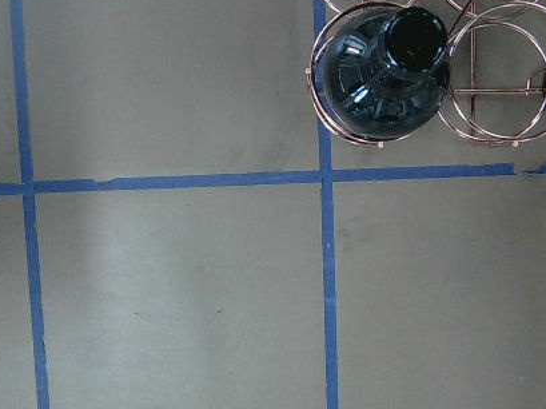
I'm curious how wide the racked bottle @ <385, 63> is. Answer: ~7.0 cm.
